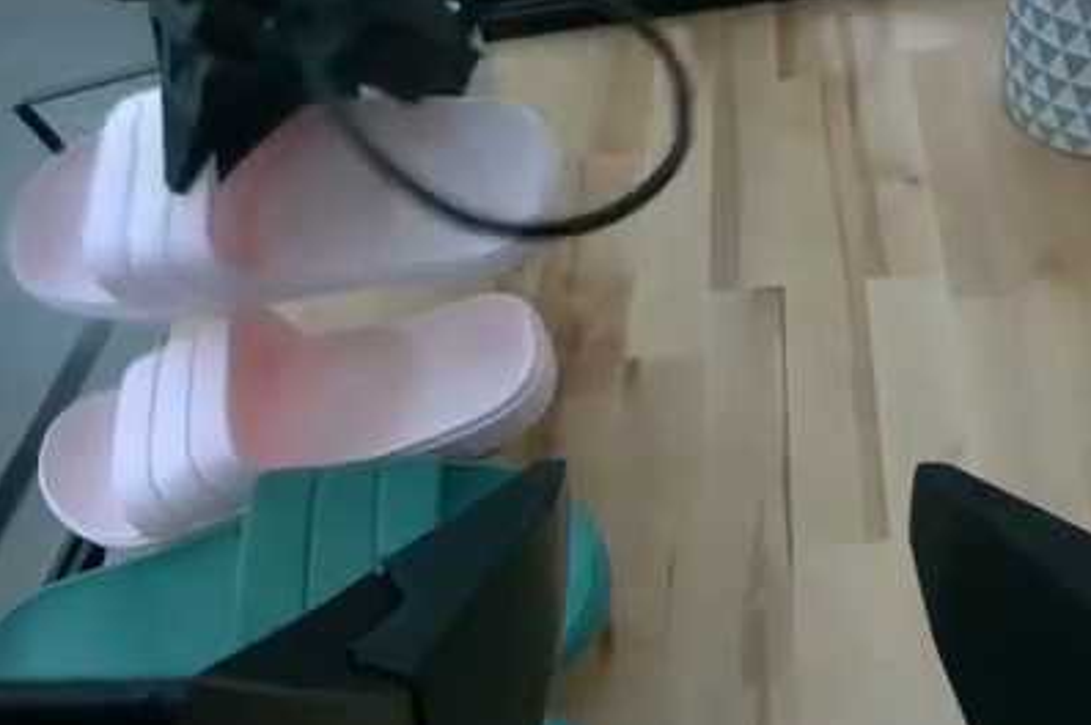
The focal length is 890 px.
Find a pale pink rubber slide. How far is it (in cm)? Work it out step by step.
Location: (254, 399)
Endpoints: (39, 471), (542, 329)
Size in the image = √((542 - 39)² + (471 - 329)²) = 523 px
Actual size ≈ 25.9 cm
Depth = focal length × actual size / size in the image = 890 × 25.9 / 523 = 44.1 cm
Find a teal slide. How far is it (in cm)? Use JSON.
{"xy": [155, 613], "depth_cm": 38.4}
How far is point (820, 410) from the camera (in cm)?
46.4
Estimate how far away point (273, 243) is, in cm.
36.2
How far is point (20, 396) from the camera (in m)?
1.84
